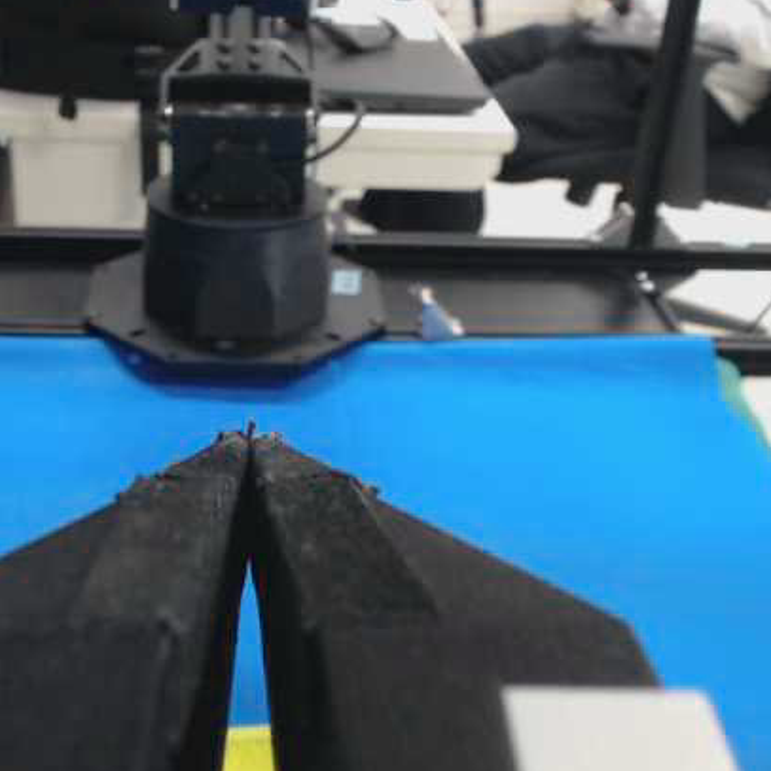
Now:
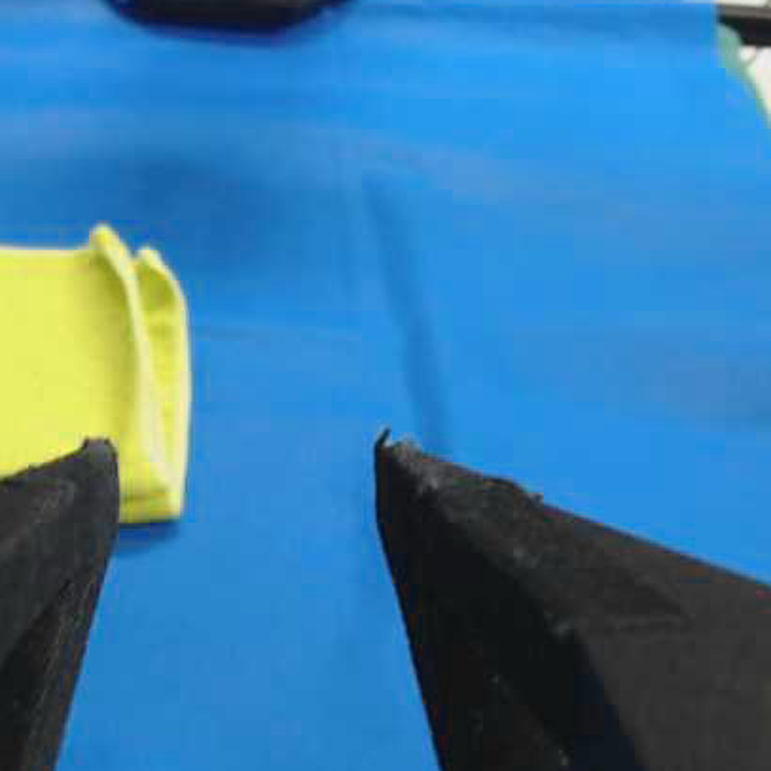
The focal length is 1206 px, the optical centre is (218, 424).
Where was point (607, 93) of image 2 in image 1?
[611, 438]
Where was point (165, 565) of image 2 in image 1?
out of view
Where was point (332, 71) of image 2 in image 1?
[340, 426]
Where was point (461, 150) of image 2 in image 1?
[470, 510]
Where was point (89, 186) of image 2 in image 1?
hidden
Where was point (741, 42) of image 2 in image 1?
[740, 375]
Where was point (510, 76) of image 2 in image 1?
[515, 424]
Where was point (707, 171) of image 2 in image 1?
[718, 521]
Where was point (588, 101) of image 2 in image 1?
[593, 447]
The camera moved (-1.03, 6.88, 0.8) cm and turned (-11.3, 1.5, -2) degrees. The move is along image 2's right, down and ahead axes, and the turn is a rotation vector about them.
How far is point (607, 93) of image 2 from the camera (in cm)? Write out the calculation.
Match in image 1: (611, 438)
Lens distortion: small
Corrected for the turn = (611, 438) rotated by (11.3, -1.5, 2) degrees = (586, 212)
Shift in y = 212 - 93 = 119 px
Pixels from centre = 212 - 424 = -212 px
Depth = (focal length × move down - pixels from centre × move ahead) / shift = (1206 × 6.88 - (-212) × 0.8) / 119 = (8297.28 - (-169.6)) / 119 = 8466.88 / 119 = 71.2 cm
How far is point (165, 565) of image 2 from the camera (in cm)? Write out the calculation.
Match in image 1: out of view, so can't triangulate
Depth by eye ≈ 42.5 cm
